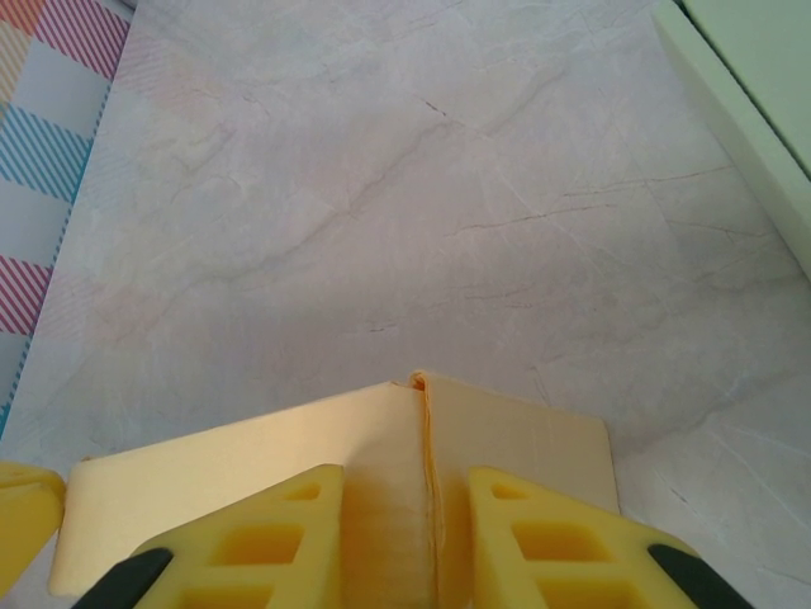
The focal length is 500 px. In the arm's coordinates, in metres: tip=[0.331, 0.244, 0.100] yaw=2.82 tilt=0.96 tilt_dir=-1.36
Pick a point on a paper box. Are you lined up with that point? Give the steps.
Paper box: at (520, 444)
Going straight down, the gripper lands at: (407, 494)
Error right in the image ~ 0.009 m
Error up in the image ~ 0.009 m
Image right, in the arm's axes = (cos(yaw), sin(yaw)) = (cos(2.82), sin(2.82)) = (-0.949, 0.316)
Image up, in the arm's axes = (-sin(yaw), cos(yaw)) = (-0.316, -0.949)
Move = error right * image right + error up * image up = 0.009 * (-0.949, 0.316) + 0.009 * (-0.316, -0.949) = (-0.011, -0.006) m
Goal = tip + move = (0.331, 0.244) + (-0.011, -0.006) = (0.320, 0.238) m
Length of the move = sqrt((-0.011)**2 + (-0.006)**2) = 0.013 m
Lined up (within 0.02 m)? 0.013 < 0.02, so yes
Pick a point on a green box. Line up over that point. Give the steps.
Green box: at (754, 64)
Going straight down, the gripper lands at: (407, 494)
Error right in the image ~ 0.071 m
Error up in the image ~ 0.100 m
Image right, in the arm's axes = (cos(yaw), sin(yaw)) = (cos(2.82), sin(2.82)) = (-0.949, 0.316)
Image up, in the arm's axes = (-sin(yaw), cos(yaw)) = (-0.316, -0.949)
Move = error right * image right + error up * image up = 0.071 * (-0.949, 0.316) + 0.100 * (-0.316, -0.949) = (-0.099, -0.072) m
Goal = tip + move = (0.331, 0.244) + (-0.099, -0.072) = (0.232, 0.172) m
Length of the move = sqrt((-0.099)**2 + (-0.072)**2) = 0.122 m
Lined up to begin with (within 0.02 m)? 0.122 >= 0.02, so no
